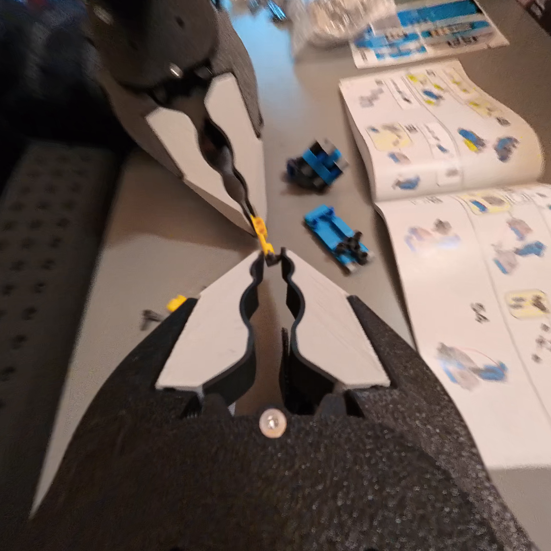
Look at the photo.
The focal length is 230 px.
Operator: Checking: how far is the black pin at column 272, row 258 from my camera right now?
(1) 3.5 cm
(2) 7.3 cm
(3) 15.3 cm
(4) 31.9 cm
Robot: 3
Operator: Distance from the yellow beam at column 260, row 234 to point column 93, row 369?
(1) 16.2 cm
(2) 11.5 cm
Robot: 1
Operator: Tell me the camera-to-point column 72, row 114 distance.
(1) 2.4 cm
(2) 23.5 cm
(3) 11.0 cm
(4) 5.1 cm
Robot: 2
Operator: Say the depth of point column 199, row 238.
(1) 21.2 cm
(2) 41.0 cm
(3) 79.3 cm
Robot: 1
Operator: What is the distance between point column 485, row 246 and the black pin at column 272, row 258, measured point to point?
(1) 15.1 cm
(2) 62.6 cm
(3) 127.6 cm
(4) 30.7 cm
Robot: 1
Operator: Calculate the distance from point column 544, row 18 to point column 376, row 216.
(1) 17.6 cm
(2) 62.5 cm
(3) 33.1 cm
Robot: 3
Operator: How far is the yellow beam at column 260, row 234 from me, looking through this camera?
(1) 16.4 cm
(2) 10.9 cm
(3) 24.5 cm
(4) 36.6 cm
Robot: 1
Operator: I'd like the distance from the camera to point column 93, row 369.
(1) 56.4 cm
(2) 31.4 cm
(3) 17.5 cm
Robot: 3
